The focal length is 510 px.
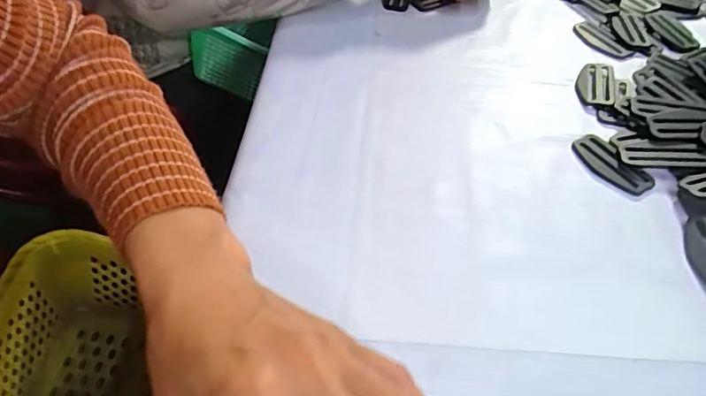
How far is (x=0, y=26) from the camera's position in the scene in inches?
10.04

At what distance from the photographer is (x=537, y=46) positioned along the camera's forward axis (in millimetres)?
476

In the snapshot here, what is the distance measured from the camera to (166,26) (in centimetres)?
45.4

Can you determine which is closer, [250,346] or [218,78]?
[250,346]

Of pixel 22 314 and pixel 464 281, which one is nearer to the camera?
pixel 464 281

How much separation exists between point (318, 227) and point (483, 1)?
338 mm

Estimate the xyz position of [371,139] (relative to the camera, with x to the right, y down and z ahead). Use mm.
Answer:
(13, -43, 373)

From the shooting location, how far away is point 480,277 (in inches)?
11.91

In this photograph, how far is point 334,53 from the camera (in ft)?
1.49

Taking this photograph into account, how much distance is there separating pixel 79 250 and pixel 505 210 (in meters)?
0.31

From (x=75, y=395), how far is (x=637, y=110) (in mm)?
489

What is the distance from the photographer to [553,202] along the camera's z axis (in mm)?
348

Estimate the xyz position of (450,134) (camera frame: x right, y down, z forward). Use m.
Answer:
(0.072, -0.047, 0.378)

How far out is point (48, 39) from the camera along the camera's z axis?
28.1 cm

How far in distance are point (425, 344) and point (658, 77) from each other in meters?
0.33

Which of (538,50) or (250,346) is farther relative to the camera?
(538,50)

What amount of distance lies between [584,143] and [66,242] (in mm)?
394

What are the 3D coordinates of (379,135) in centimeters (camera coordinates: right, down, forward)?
(1.9, -4.6, 37.6)

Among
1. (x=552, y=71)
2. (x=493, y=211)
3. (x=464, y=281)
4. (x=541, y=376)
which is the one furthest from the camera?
(x=552, y=71)

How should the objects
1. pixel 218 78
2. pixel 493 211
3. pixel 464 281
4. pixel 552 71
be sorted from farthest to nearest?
pixel 218 78 > pixel 552 71 > pixel 493 211 > pixel 464 281

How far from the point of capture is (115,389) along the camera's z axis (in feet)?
1.33

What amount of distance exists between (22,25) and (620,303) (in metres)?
0.36

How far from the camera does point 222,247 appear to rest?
0.23 metres
